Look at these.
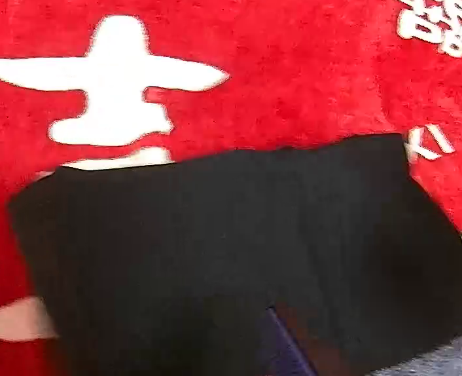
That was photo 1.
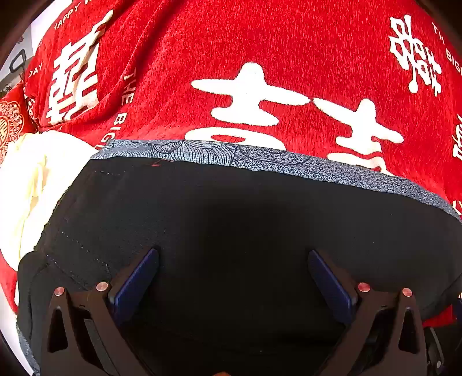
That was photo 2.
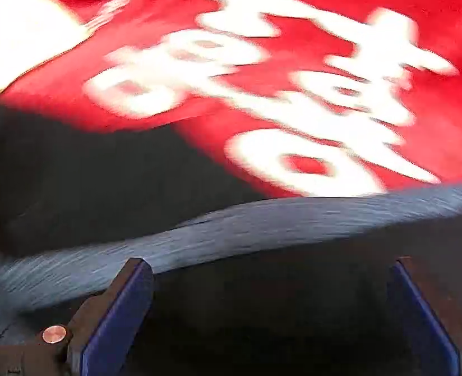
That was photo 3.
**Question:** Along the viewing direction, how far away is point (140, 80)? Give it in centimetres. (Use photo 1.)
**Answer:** 31.0

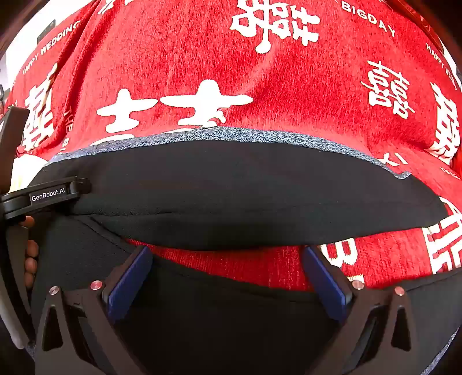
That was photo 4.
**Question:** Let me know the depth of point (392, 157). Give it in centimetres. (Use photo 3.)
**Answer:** 28.2

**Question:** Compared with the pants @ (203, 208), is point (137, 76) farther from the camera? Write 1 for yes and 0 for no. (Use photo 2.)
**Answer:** 1

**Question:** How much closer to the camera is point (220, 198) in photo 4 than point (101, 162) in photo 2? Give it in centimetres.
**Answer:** 4.2

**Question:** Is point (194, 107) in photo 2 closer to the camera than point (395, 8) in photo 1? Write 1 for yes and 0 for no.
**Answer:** 1

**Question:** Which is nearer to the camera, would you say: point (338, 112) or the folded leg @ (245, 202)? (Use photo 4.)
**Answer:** folded leg @ (245, 202)

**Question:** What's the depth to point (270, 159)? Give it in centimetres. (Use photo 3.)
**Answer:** 27.5

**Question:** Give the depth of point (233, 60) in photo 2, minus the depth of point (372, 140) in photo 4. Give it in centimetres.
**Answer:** -8.3

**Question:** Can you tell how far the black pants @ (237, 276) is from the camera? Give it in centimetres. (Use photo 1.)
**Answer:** 20.2

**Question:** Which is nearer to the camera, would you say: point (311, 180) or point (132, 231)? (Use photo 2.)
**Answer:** point (132, 231)

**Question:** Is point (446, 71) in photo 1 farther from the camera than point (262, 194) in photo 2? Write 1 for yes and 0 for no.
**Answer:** 1

